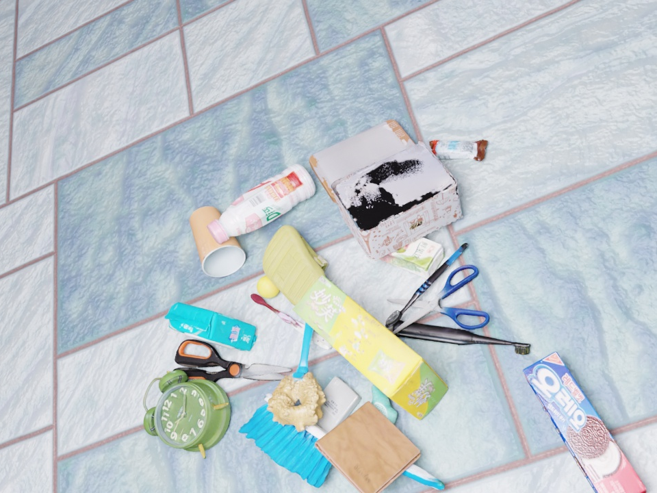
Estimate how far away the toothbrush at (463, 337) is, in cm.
95.0
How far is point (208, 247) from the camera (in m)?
1.11
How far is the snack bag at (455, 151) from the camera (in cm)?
107.9
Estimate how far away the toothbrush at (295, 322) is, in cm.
106.3
